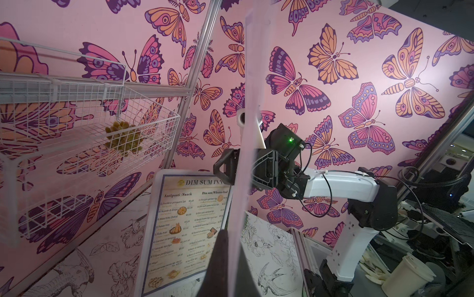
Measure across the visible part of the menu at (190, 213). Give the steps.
Physical size ~ 28.5 cm
Edge pixels: (178, 280), (197, 175)
Size in the image = sqrt((197 - 178)**2 + (280 - 175)**2) = 107 px
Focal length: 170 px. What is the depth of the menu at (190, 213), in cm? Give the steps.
Distance from the camera = focal length * physical size / size in the image = 170 * 28.5 / 107 = 45.3 cm
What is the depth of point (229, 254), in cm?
7.7
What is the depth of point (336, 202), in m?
0.792
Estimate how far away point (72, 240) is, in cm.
45.8
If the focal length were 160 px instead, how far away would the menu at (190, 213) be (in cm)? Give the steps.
Distance from the camera = focal length * physical size / size in the image = 160 * 28.5 / 107 = 42.6 cm
